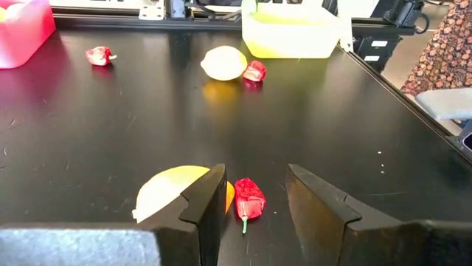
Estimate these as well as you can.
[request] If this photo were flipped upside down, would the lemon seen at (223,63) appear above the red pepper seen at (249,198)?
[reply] No.
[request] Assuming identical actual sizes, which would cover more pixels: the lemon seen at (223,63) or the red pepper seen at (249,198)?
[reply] The red pepper.
